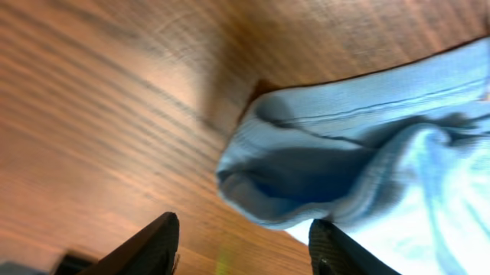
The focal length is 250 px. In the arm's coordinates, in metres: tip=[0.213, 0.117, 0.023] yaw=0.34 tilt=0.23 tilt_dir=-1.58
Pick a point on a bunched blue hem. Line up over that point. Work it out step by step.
Bunched blue hem: at (306, 168)
Going straight down, the gripper lands at: (248, 175)
Gap right in the picture ≈ 0.026 m
Gap up in the picture ≈ 0.005 m
Picture right, in the arm's axes = (cos(yaw), sin(yaw)) = (cos(0.34), sin(0.34)) = (0.943, 0.333)
Picture up, in the arm's axes = (-sin(yaw), cos(yaw)) = (-0.333, 0.943)
Move = gap right × picture right + gap up × picture up = 0.026 × (0.943, 0.333) + 0.005 × (-0.333, 0.943) = (0.023, 0.013) m
Goal = tip + move = (0.213, 0.117) + (0.023, 0.013) = (0.236, 0.130) m
Distance to move = √(0.023² + 0.013²) = 0.026 m
Lined up before moving (within 0.02 m)? 0.026 ≥ 0.02, so no
